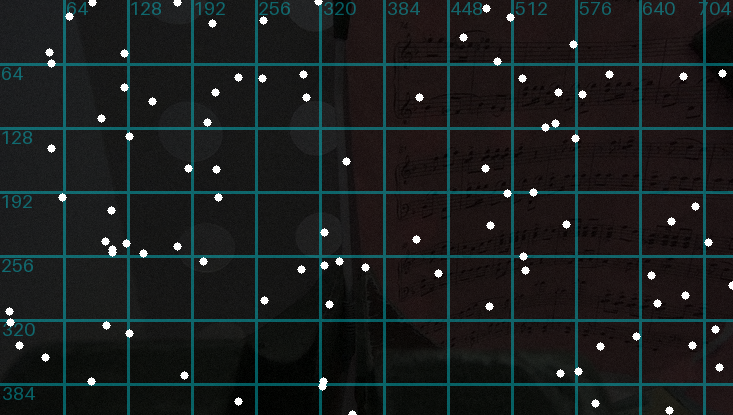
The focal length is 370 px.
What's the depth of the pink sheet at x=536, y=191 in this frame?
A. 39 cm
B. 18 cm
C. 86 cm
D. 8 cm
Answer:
B.
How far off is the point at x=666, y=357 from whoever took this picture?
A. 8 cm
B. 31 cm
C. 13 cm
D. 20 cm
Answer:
D.
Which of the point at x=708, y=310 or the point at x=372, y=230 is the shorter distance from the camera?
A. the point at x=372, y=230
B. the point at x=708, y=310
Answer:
A.
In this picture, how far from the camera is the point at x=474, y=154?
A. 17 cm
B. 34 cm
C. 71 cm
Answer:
A.
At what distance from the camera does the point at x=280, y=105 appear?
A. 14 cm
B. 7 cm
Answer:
A.
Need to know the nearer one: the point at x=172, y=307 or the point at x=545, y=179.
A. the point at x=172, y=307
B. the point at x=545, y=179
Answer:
A.
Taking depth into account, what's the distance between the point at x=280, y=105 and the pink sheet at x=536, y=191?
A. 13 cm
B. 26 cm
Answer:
A.
